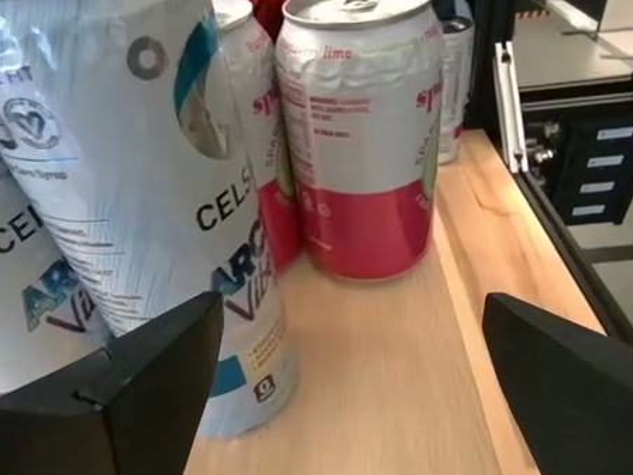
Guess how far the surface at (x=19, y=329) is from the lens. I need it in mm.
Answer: 125 millimetres.
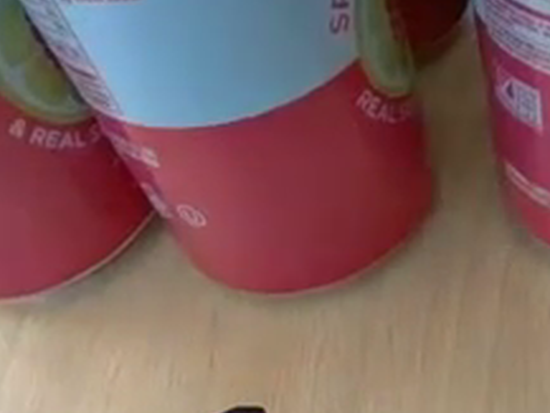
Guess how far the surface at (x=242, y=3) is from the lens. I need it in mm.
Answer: 136 millimetres.
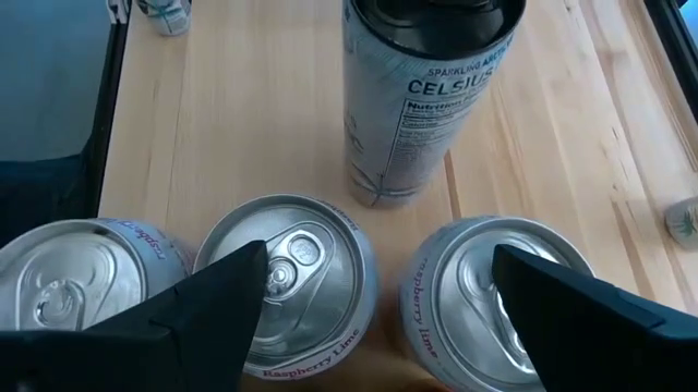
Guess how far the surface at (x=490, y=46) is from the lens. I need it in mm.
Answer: 98 millimetres.
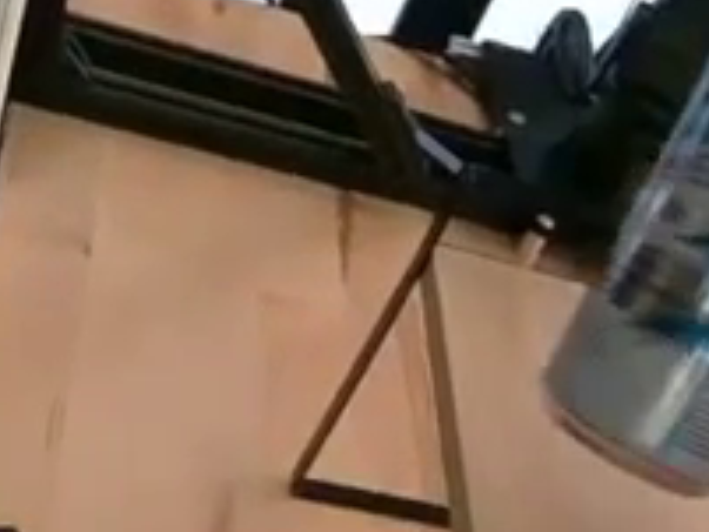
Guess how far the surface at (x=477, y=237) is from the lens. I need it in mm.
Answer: 687 millimetres.
